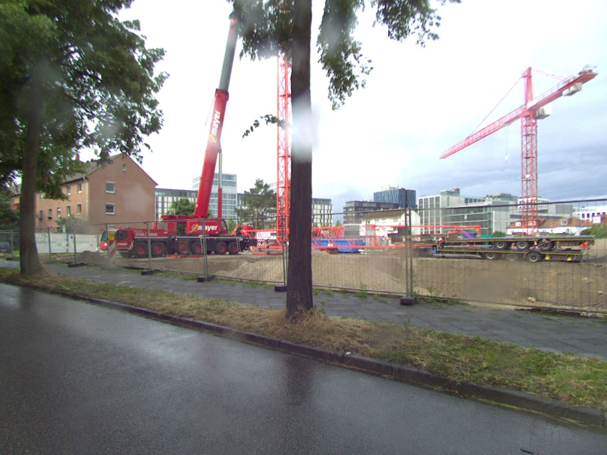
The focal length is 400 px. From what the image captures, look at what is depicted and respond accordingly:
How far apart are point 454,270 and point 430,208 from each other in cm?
2480

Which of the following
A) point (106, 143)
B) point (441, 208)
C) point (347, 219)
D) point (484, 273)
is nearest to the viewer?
point (441, 208)

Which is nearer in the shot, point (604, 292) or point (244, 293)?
point (244, 293)

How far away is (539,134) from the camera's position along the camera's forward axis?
82824 millimetres

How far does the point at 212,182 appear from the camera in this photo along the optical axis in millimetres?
40988

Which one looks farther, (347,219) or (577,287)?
(577,287)

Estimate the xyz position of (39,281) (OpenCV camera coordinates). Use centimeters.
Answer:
(-880, 175, 1259)

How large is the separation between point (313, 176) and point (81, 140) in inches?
576

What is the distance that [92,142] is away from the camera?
15783 millimetres

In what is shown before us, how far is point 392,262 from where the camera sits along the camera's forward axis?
3433cm

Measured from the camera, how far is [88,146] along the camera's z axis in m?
17.4

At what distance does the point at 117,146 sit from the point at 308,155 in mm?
12920

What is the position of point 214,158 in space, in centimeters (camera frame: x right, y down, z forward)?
(-941, -707, 4098)

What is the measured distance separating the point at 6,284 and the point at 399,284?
22313 millimetres

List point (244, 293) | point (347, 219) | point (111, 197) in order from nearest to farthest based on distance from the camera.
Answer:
1. point (347, 219)
2. point (244, 293)
3. point (111, 197)

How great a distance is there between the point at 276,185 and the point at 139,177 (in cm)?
1954

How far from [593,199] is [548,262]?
1014 inches

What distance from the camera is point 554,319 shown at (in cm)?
2126

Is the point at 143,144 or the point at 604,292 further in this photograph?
the point at 604,292

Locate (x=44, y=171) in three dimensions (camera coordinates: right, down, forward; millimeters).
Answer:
(-15673, -3298, 22871)

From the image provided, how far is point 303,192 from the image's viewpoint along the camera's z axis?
605 cm

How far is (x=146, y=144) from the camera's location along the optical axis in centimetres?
1592

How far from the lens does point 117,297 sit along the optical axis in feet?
29.9
